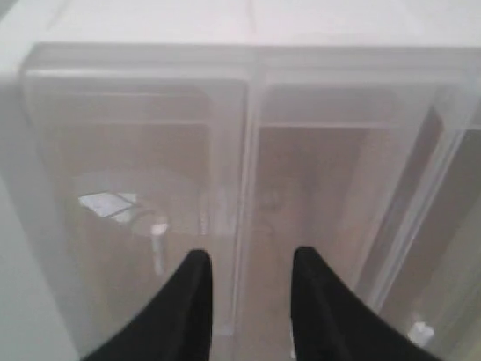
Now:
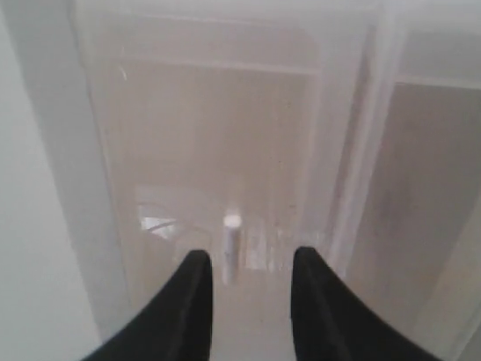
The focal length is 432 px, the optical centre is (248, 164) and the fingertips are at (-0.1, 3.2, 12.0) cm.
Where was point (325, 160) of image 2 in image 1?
[226, 179]
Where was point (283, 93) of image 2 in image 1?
[189, 137]
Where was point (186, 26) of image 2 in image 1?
[111, 99]
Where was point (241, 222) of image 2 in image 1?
[166, 226]
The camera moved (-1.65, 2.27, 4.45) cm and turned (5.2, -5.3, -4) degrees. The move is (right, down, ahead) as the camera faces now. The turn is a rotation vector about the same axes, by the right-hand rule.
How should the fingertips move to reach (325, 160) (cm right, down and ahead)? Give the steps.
In image 1: (226, 179)
Lens distortion: small
Corrected for the turn = (226, 179) rotated by (-5.2, 5.3, 4) degrees = (264, 218)
Shift in x = 264 - 325 = -61 px
Pixels from centre = 264 - 248 = 16 px
Depth = (focal length * move right - pixels from centre * move ahead) / shift = (432 * (-1.65) - 16 * 4.45) / (-61) = (-712.8 - 71.2) / (-61) = -784 / (-61) = 12.9 cm
Right of the camera = (x - centre x) * depth / focal length = (325 - 248) * 12.9 / 432 = 2.3 cm
Down from the camera = (y - centre y) * depth / focal length = (160 - 164) * 12.9 / 432 = -0.1 cm
From the fingertips = (right, down, depth) - fingertips = (2.3, -0.1, 12.9) - (-0.1, 3.2, 12.0) = (2.4, -3.3, 0.9) cm
Between the fingers? no
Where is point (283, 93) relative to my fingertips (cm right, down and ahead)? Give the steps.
In image 1: (189, 137)
Lens distortion: small
Corrected for the turn = (189, 137) rotated by (-5.2, 5.3, 4) degrees = (230, 174)
Shift in y = 174 - 93 = 81 px
Pixels from centre = 174 - 164 = 10 px
Depth = (focal length * move down - pixels from centre * move ahead) / shift = (432 * 2.27 - 10 * 4.45) / 81 = (980.64 - 44.5) / 81 = 936.14 / 81 = 11.6 cm
Right of the camera = (x - centre x) * depth / focal length = (283 - 248) * 11.6 / 432 = 0.9 cm
Down from the camera = (y - centre y) * depth / focal length = (93 - 164) * 11.6 / 432 = -1.9 cm
From the fingertips = (right, down, depth) - fingertips = (0.9, -1.9, 11.6) - (-0.1, 3.2, 12.0) = (1.0, -5.1, -0.4) cm
Between the fingers? no
